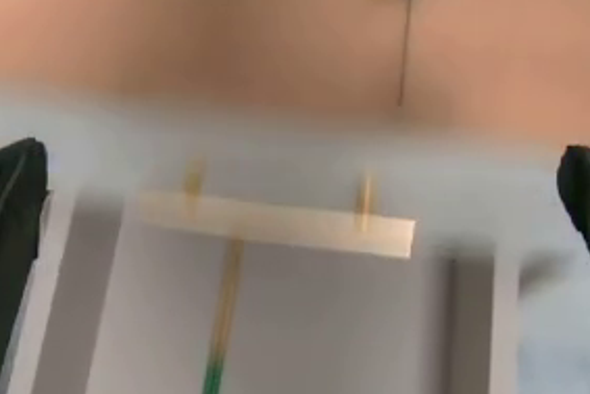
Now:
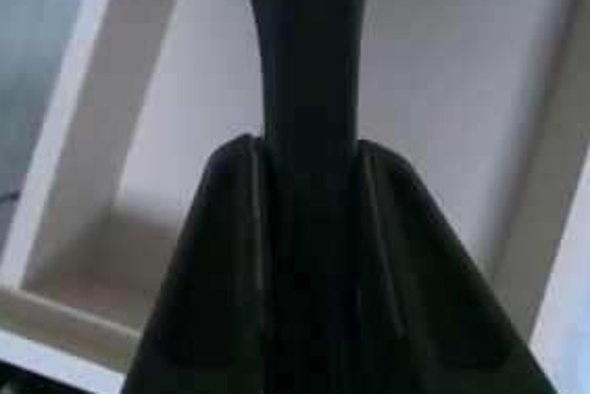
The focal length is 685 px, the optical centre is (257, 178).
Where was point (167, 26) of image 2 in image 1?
[100, 315]
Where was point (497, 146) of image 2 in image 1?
[414, 385]
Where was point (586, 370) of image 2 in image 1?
out of view
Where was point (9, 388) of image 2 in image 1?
out of view
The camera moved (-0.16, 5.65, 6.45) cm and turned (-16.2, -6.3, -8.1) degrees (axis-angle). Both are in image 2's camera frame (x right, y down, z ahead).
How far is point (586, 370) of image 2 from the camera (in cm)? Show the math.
In image 1: out of view, so can't triangulate
Depth ≈ 87.7 cm
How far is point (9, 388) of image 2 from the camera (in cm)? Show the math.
In image 1: out of view, so can't triangulate
Depth ≈ 78.4 cm
